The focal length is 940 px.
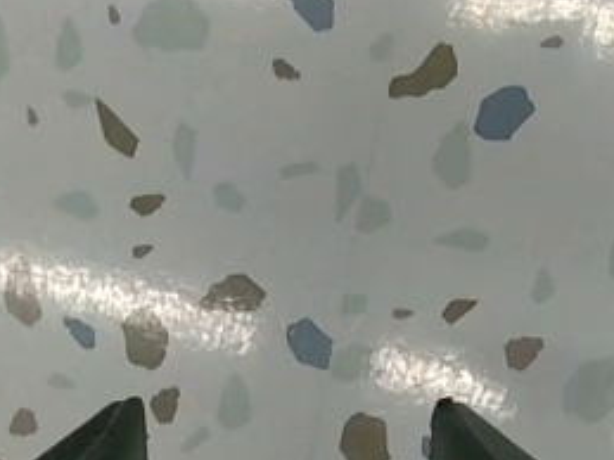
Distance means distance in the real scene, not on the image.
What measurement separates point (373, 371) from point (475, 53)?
89 mm

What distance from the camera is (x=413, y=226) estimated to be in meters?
0.25

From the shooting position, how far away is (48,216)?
27.4cm

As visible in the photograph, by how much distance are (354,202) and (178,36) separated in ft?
0.21

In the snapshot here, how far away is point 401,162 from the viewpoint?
0.25 metres

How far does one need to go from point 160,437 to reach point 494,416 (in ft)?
0.33

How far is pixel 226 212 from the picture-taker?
262 millimetres

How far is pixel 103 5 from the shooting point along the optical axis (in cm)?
26.0

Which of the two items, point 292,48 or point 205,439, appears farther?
point 205,439

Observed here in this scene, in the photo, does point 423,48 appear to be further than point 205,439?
No

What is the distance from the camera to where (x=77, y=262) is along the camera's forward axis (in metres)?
0.27

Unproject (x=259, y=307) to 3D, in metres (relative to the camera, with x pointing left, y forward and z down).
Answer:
(0.014, 0.264, 0.022)

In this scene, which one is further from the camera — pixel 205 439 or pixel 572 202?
pixel 205 439

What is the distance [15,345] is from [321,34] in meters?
0.13

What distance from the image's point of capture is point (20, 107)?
0.27 metres

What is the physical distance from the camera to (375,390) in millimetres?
260

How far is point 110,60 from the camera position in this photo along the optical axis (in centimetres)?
26.2

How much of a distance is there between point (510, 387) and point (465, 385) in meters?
0.01

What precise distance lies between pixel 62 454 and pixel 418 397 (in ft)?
0.52

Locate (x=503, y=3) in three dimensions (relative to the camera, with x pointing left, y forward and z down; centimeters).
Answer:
(-4.9, 23.7, -5.6)

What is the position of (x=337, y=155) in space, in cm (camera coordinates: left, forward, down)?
(-0.8, 25.2, -1.9)
